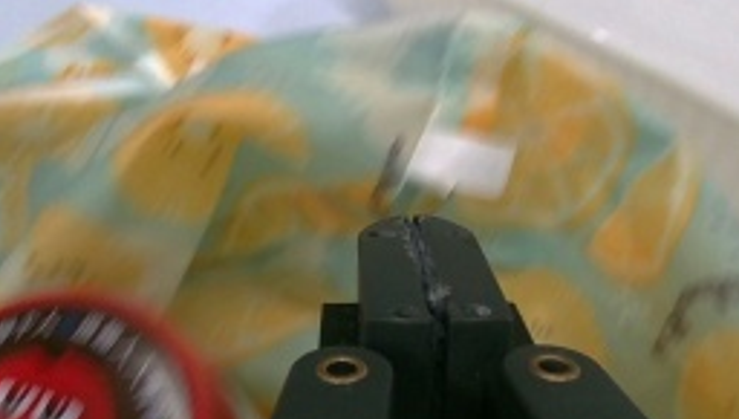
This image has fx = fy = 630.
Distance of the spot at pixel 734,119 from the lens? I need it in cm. approx. 15.9 cm
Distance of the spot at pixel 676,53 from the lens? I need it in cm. approx. 22.6 cm
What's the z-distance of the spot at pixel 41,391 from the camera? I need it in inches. approx. 3.9 in
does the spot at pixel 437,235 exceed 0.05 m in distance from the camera yep
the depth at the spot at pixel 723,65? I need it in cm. approx. 22.0 cm
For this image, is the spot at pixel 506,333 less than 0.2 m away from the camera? yep
